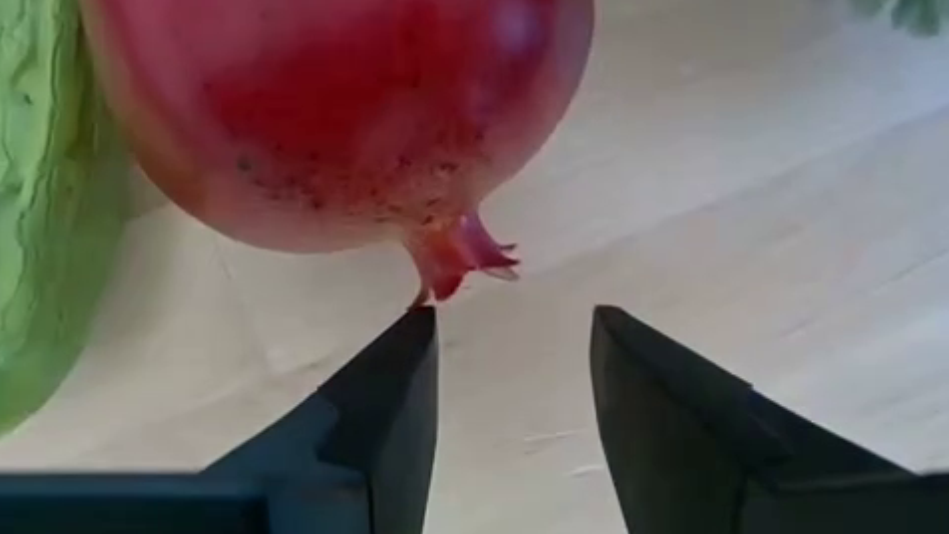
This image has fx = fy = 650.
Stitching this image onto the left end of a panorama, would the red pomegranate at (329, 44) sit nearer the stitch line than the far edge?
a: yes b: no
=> b
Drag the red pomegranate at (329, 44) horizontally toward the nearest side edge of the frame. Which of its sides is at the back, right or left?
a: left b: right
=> b
